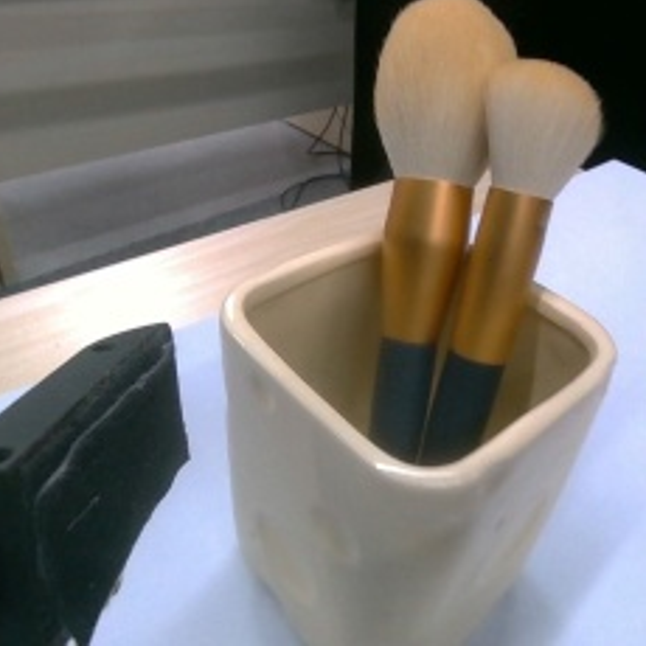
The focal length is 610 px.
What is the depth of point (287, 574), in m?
0.171
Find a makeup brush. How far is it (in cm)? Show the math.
Location: (540, 102)
Edges: (488, 419), (552, 63)
Apparent size = √((552 − 488)² + (419 − 63)²) = 362 px
True size ≈ 9.5 cm
Depth = focal length × true size ÷ apparent size = 610 × 9.5 ÷ 362 = 16.0 cm
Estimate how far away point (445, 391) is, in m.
0.169
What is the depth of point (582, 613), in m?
0.211
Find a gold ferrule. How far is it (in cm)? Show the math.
Location: (425, 234)
Edges: (410, 339), (433, 181)
Apparent size = √((433 − 410)² + (339 − 181)²) = 160 px
True size ≈ 4.4 cm
Depth = focal length × true size ÷ apparent size = 610 × 4.4 ÷ 160 = 16.8 cm
